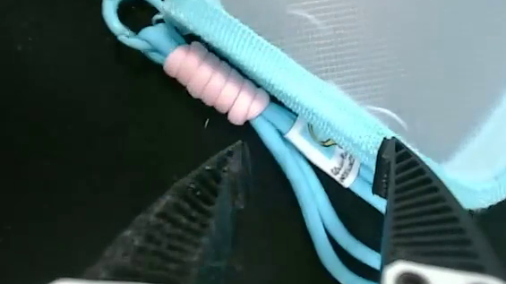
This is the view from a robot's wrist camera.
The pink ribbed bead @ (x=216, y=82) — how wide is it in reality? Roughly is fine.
~15 mm.
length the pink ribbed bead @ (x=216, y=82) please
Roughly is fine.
~35 mm.
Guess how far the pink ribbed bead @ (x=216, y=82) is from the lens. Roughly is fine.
~135 mm.
